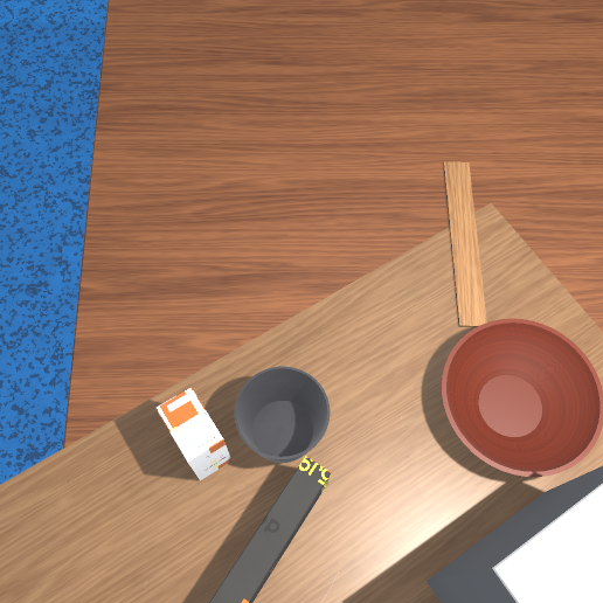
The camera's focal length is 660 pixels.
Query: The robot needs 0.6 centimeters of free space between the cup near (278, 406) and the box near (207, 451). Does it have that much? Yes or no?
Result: Yes
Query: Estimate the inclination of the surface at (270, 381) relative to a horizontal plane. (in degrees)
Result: 81
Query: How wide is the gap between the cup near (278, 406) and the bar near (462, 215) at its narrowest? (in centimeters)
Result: 16.1
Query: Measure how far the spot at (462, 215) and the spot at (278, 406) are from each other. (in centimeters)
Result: 26.9
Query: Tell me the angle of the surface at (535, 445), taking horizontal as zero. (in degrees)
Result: 37
